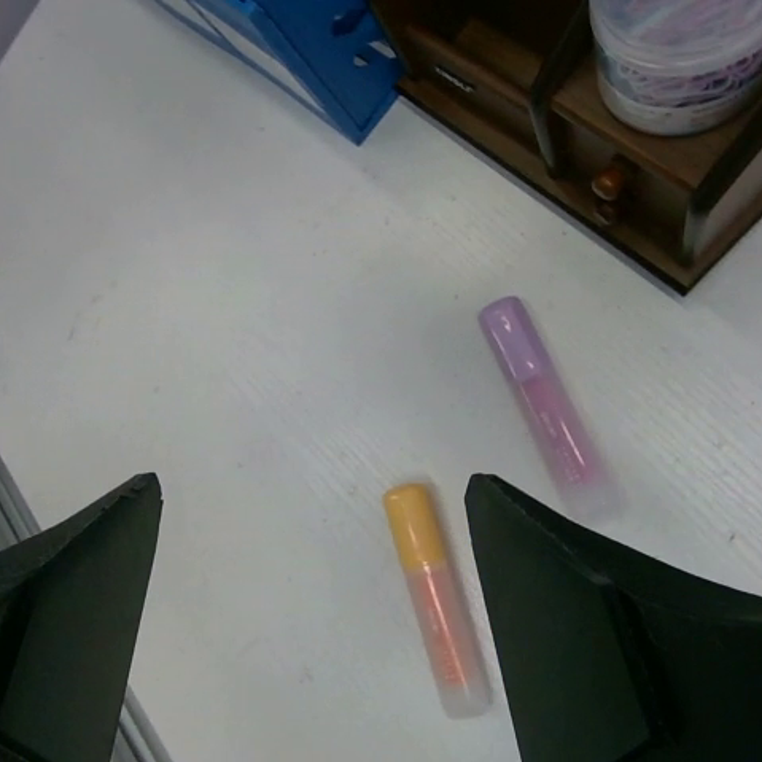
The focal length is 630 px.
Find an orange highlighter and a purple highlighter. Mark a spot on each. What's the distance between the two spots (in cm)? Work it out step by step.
Orange highlighter: at (450, 645), depth ~ 31.6 cm
Purple highlighter: at (571, 457), depth ~ 30.7 cm
Offset in the image plane ~ 11.2 cm
Depth offset = 31.6 - 30.7 = 0.9 cm
Distance = sqrt(offset in the image plane**2 + depth offset**2) = sqrt(11.2**2 + 0.9**2) = 11.2 cm
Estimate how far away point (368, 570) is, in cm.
34.9
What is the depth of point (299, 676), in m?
0.360
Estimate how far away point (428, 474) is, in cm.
34.0
